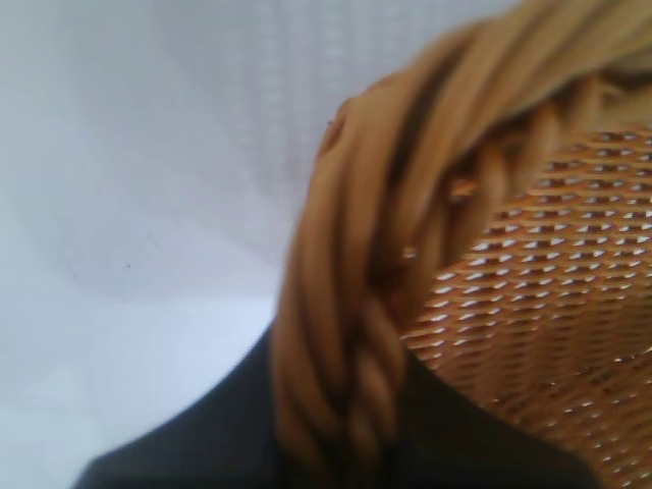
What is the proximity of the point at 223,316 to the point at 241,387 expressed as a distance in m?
0.15

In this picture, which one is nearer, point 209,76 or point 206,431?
point 206,431

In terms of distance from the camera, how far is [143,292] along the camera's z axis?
0.21 meters

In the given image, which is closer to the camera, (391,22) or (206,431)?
(206,431)

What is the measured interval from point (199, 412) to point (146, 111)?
138 millimetres

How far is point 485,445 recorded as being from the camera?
0.06 metres

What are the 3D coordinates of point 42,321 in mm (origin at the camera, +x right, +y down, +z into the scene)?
(-108, 34, 197)

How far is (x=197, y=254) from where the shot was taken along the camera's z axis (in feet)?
0.69

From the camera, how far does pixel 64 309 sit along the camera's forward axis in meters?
0.20

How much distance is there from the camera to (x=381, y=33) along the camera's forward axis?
20.6 cm

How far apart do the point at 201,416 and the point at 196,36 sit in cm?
14.7

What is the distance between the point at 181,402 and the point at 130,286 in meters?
0.06

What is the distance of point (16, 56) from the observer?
0.17 m

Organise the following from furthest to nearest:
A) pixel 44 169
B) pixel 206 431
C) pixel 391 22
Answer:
pixel 391 22 > pixel 44 169 > pixel 206 431

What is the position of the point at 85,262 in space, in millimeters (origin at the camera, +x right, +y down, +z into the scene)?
(-91, 12, 195)

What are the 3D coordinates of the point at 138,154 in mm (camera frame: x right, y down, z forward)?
(-69, -27, 188)

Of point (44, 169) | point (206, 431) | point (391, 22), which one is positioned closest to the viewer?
point (206, 431)

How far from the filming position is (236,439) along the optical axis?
0.211 feet

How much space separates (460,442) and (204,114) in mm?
159

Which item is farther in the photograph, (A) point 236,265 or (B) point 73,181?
(A) point 236,265

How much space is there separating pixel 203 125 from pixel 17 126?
0.193 feet

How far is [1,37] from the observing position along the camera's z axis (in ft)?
0.53

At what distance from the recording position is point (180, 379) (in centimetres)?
22.7
